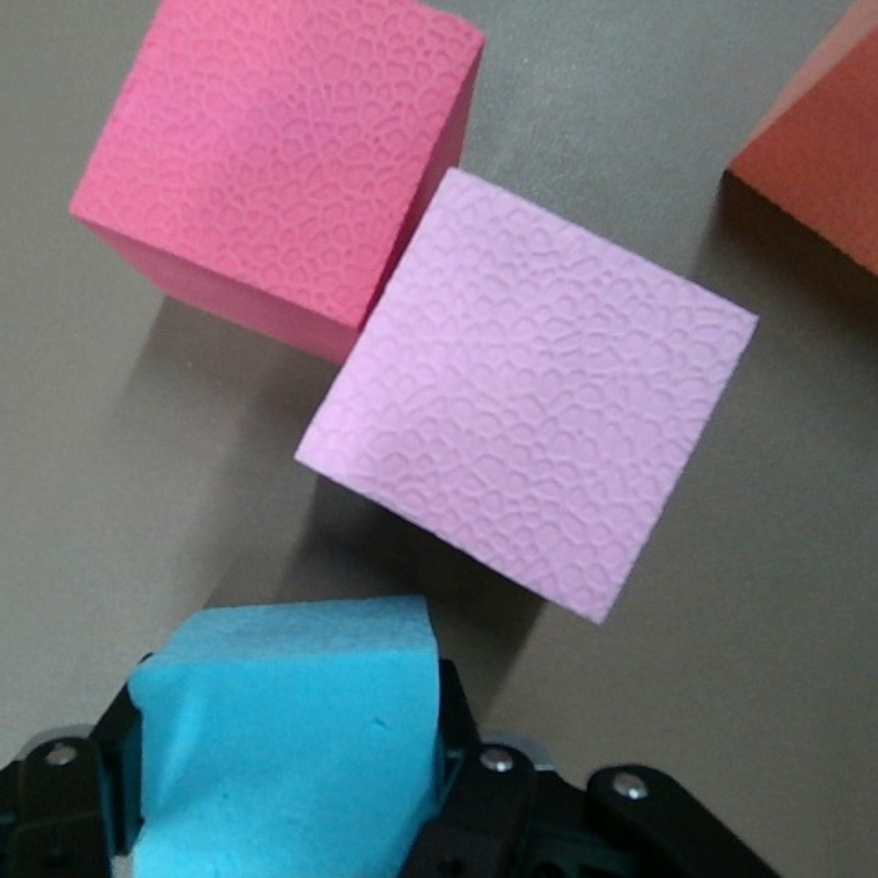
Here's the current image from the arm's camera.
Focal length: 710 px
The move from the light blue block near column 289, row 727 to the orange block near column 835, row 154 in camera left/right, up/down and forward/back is 11.8 centimetres right, 11.4 centimetres up and 3.1 centimetres forward.
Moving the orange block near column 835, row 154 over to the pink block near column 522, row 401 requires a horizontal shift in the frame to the left.
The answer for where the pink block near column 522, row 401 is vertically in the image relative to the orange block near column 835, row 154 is down.
